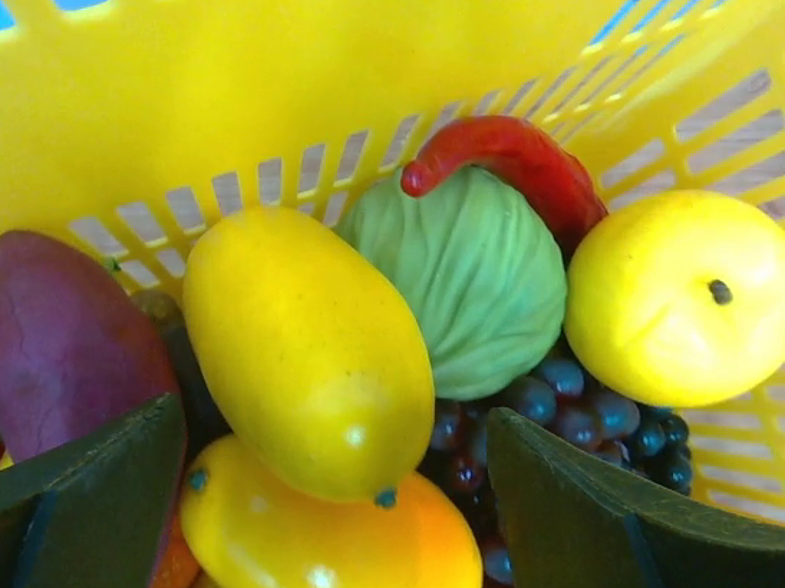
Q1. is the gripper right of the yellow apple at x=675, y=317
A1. Nope

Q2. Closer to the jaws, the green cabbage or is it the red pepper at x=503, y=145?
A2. green cabbage

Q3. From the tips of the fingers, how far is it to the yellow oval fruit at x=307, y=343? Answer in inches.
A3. 0.9

